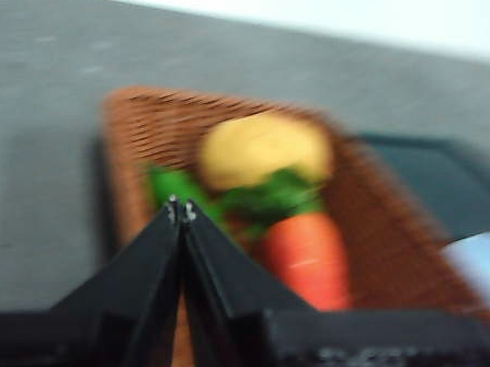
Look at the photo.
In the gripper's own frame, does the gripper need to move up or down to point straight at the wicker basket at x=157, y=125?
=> down
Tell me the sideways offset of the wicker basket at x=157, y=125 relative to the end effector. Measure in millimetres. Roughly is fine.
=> left 18
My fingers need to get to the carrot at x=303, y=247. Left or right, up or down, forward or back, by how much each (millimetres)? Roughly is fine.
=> right 69, down 98, forward 126
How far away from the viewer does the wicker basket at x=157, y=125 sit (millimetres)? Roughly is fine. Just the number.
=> 377
